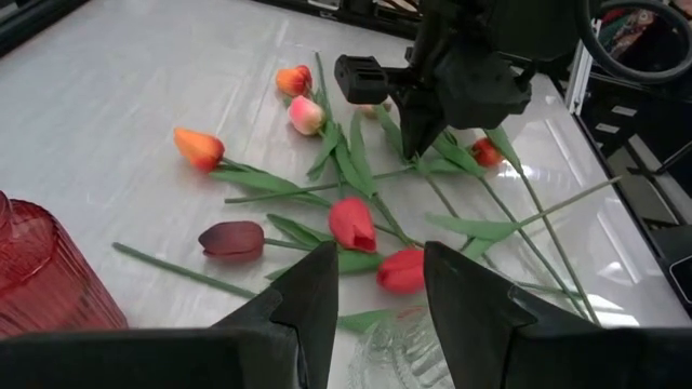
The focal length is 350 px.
1. Fingertips to the flower near (351,227): how far (mm)? Number only.
167
2. The green stem near (273,242) is on the left or the right of the end effector?
left
3. How far away along the pointing direction is the green stem near (273,242) from the gripper fingertips (mm)? Number only.
159
4. How far apart sideways are the gripper tips and the red vase near (56,298), and in what direction (mm)? Number only. Positive means right.
-137
